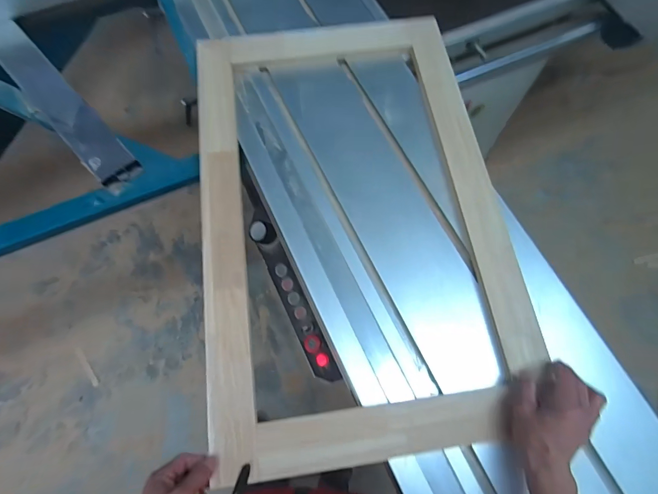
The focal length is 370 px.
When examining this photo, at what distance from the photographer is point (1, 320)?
1.386 m

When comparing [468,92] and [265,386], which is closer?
[468,92]

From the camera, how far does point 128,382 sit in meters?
1.360

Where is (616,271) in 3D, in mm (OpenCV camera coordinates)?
(1163, 97, 1493)

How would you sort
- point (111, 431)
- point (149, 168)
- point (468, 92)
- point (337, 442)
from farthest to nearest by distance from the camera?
point (111, 431), point (468, 92), point (149, 168), point (337, 442)

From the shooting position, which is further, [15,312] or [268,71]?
[15,312]

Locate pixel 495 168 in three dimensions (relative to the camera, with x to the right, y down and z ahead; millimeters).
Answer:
(810, -381, 1804)

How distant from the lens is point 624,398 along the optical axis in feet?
1.785

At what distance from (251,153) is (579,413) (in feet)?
2.129

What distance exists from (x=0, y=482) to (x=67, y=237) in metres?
0.847

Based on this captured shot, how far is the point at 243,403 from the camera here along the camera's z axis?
533mm

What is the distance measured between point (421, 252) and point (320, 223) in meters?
0.185

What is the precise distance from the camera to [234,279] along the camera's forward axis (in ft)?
1.963

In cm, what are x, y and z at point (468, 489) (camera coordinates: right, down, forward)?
(19.5, 33.8, 51.3)

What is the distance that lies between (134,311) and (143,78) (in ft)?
3.558

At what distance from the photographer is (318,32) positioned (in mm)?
825

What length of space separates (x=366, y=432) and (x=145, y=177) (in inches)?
24.99

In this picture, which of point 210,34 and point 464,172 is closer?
point 464,172

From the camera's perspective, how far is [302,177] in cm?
69.7

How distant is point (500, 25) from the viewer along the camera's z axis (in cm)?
86.9

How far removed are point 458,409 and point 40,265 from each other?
1.555 meters

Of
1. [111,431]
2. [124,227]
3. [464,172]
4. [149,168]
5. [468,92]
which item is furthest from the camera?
[124,227]

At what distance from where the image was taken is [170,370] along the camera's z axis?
4.473ft
